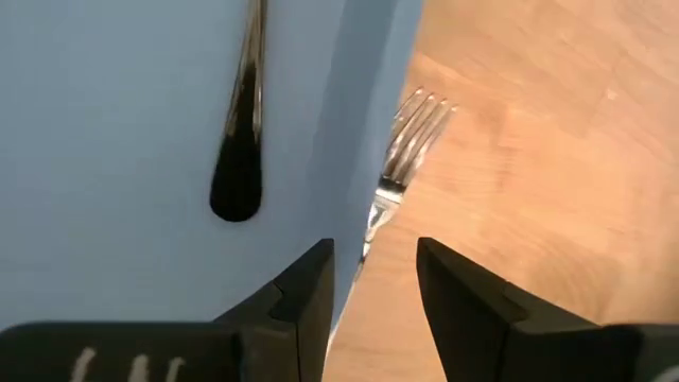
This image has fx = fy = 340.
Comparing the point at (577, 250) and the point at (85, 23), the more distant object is the point at (577, 250).
